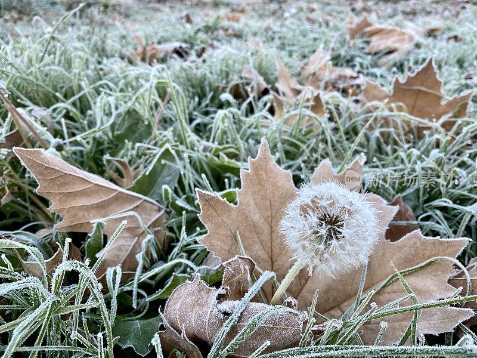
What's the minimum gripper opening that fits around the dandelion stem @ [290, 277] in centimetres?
0.3 cm
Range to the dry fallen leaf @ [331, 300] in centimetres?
26.0 cm
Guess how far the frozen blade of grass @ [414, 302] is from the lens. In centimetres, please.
23.2 cm
